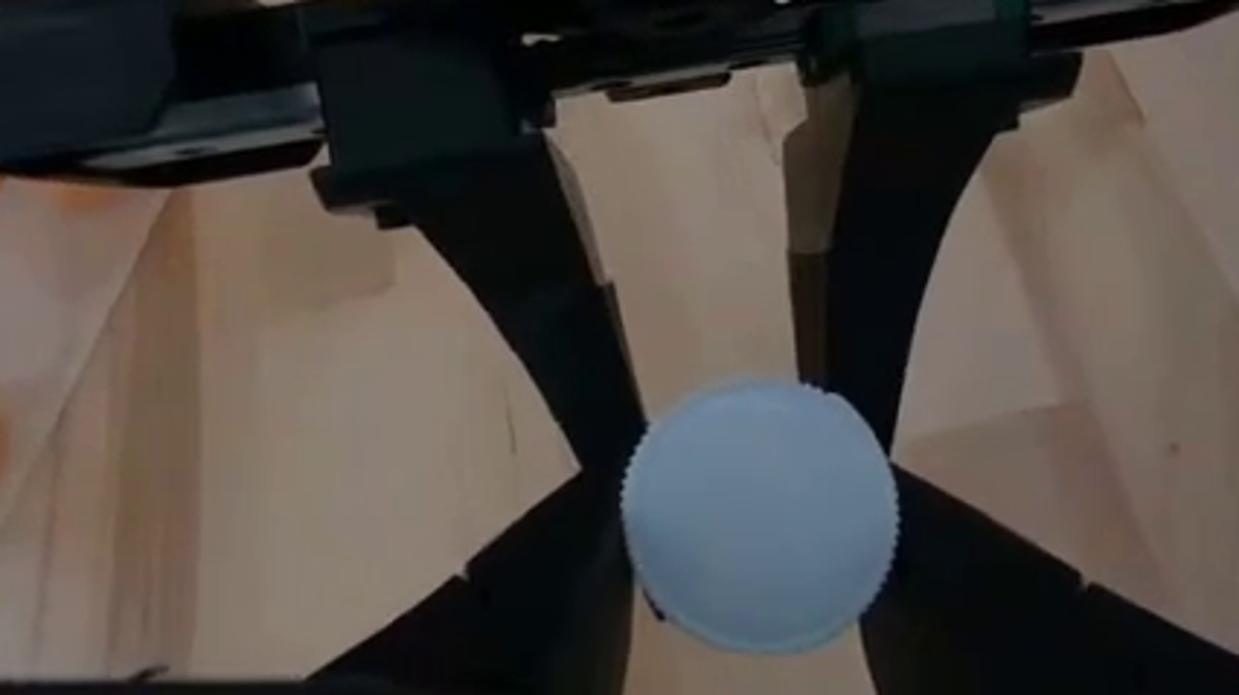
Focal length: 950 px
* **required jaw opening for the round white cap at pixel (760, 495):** 25 millimetres
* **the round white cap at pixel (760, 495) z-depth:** 87 millimetres
